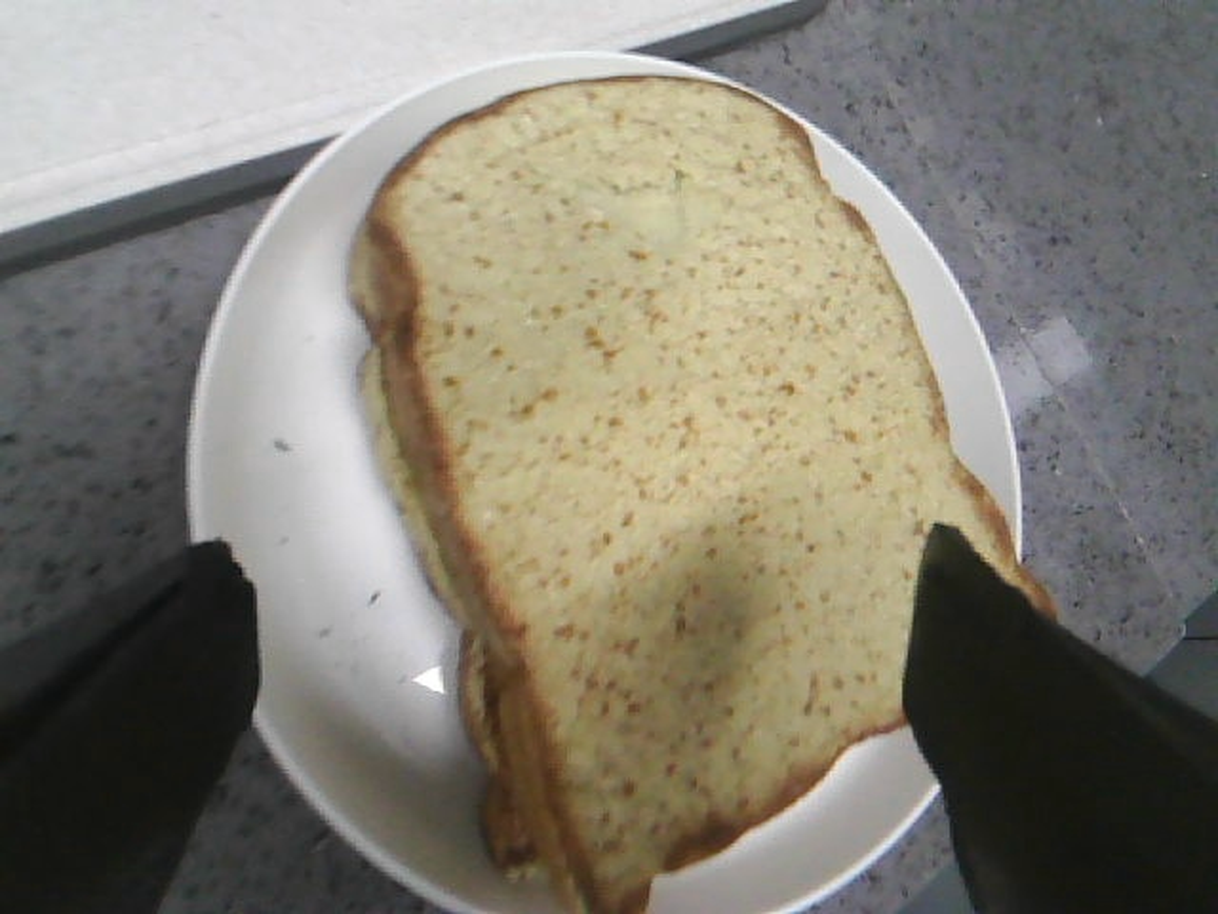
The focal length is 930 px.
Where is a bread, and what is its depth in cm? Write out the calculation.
Pixel: (657, 391)
Opposite edges: (482, 110), (803, 792)
Size in pixels = sqrt((803 - 482)^2 + (792 - 110)^2) = 754 px
Real size ≈ 13.0 cm
Depth = focal length * real size / size in pixels = 930 * 13.0 / 754 = 16.0 cm
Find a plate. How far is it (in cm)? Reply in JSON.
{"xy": [356, 718], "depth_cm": 17.0}
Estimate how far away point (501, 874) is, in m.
0.161
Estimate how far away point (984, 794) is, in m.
0.085
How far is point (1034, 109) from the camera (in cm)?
28.8
